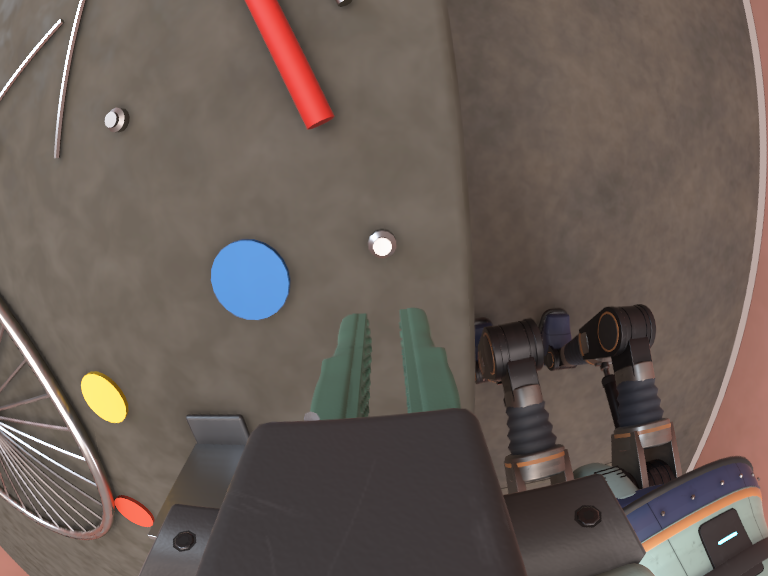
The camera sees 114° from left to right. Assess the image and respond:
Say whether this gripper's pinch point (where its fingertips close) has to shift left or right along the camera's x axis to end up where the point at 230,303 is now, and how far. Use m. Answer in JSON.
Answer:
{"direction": "left", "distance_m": 0.132}

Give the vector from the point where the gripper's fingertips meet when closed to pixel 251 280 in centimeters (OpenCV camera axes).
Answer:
(-11.0, -2.4, 13.7)

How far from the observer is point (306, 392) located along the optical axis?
1.147 ft

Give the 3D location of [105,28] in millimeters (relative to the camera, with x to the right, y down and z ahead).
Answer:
(-254, -237, 228)

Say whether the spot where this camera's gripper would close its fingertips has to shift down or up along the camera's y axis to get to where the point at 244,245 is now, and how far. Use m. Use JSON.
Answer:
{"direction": "up", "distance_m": 0.052}

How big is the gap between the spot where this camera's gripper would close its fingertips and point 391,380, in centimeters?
19.0

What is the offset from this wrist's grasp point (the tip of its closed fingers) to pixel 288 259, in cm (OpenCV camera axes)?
(-7.8, -4.1, 13.8)

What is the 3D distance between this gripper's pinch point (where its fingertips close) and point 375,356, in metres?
0.174

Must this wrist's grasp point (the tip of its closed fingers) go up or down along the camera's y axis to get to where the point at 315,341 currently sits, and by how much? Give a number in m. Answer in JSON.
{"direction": "down", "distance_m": 0.029}

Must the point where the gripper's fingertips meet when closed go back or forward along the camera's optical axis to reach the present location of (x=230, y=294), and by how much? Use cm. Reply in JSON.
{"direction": "forward", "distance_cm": 14.2}

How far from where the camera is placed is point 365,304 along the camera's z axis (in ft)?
1.048

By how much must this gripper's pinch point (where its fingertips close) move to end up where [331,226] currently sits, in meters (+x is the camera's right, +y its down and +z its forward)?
(-0.042, -0.066, 0.129)

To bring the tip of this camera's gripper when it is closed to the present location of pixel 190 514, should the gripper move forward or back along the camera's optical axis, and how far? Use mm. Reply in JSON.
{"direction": "back", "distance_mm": 112}

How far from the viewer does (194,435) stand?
0.363 metres

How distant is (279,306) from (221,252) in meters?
0.067

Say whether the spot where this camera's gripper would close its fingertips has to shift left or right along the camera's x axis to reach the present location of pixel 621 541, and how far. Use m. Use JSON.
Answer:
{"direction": "right", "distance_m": 0.035}

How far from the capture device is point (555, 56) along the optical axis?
0.886m

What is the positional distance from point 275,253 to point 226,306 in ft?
0.222

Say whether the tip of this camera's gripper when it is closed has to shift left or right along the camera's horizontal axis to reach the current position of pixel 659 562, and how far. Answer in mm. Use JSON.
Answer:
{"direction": "right", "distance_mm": 320}
